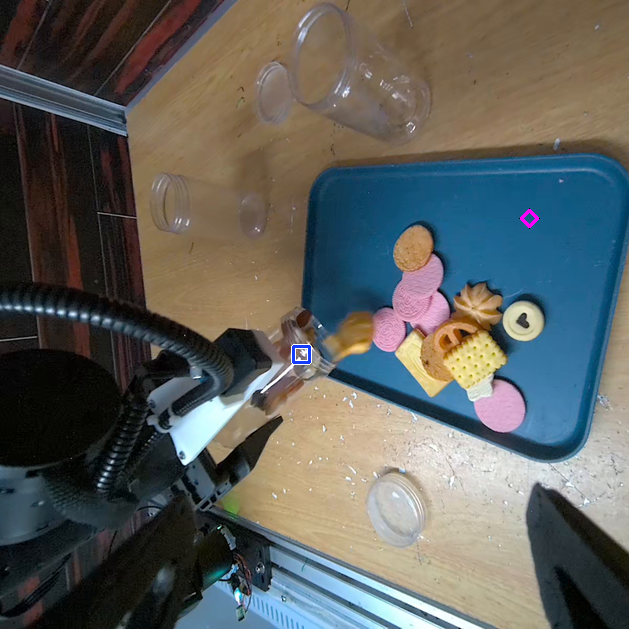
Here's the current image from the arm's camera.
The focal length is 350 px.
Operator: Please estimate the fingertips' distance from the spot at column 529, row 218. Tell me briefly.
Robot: roughly 25.8 centimeters
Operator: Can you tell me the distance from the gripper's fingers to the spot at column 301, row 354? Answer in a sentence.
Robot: I'd put it at 18.0 centimeters.
